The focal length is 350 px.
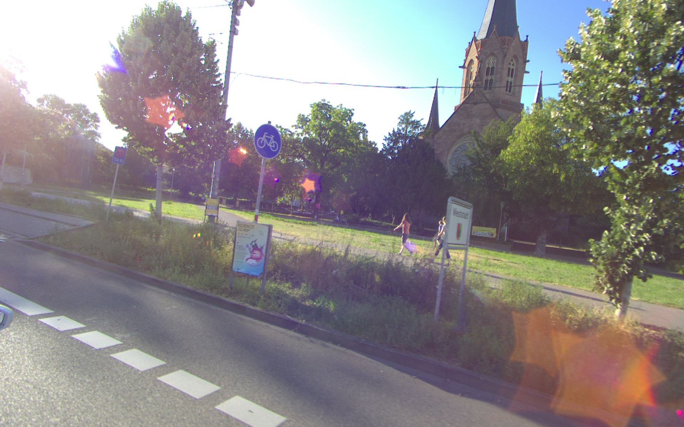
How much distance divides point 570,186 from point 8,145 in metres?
39.2

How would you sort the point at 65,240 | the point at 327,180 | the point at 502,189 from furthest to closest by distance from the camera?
the point at 327,180 > the point at 502,189 > the point at 65,240

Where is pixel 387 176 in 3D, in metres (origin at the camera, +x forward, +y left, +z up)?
(41.98, -5.22, 5.36)

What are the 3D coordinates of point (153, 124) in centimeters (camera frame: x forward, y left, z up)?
(1116, 605, 303)

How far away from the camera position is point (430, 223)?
5858 centimetres

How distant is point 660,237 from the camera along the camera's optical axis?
251 inches

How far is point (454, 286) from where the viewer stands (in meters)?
6.75

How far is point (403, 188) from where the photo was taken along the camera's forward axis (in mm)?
41178

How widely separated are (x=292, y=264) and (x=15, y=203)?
55.6ft

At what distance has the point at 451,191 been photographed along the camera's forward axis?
138 ft

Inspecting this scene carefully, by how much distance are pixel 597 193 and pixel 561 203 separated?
4.07 metres

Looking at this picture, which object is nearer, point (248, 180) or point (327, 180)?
point (327, 180)

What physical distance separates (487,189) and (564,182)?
12.2 metres

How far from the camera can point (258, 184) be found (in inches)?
2306

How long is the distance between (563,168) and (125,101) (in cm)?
3154

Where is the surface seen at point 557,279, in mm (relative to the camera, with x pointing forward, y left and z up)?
(13287, -8076, -2055)

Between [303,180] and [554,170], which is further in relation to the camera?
[303,180]

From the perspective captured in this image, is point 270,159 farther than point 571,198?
No

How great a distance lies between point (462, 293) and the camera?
5.66 meters

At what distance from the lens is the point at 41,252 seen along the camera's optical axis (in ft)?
25.2

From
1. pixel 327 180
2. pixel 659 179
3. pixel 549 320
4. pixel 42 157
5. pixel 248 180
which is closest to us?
pixel 549 320

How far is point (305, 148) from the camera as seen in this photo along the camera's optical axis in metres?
50.5

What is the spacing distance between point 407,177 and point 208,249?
114 ft
